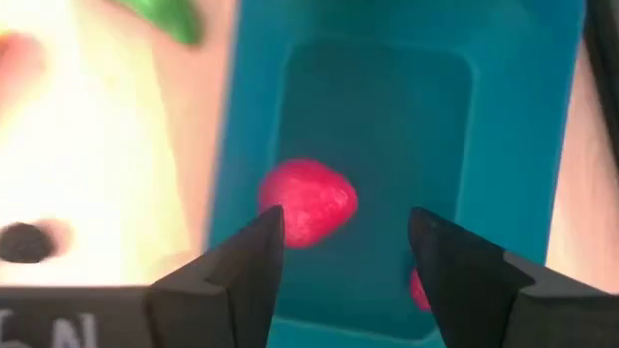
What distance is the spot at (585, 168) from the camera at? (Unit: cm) 18 centimetres from the camera.
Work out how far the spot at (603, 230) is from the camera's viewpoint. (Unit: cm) It's 18 centimetres away.
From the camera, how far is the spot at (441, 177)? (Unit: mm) Roughly 189 millimetres from the viewpoint.
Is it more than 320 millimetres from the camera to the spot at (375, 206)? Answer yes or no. no
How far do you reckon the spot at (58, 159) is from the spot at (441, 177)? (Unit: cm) My estimate is 24 centimetres.
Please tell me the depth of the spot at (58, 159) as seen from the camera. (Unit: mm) It's about 204 millimetres away.
